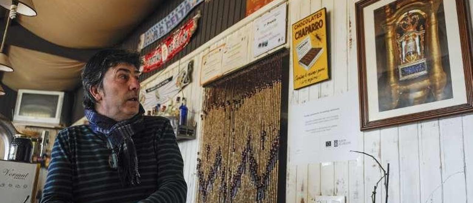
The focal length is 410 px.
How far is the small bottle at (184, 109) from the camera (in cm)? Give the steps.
Opposite edges: (182, 97), (184, 125)
Actual size ~ 23.6 cm
Size in the image = sqrt((184 - 182)**2 + (125 - 97)**2) = 28 px
Distance from the camera = focal length * actual size / size in the image = 410 * 23.6 / 28 = 345.6 cm
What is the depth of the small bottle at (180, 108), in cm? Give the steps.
Opposite edges: (179, 96), (179, 118)
Actual size ~ 19.1 cm
Size in the image = 118 - 96 = 22 px
Distance from the camera = focal length * actual size / size in the image = 410 * 19.1 / 22 = 356.0 cm
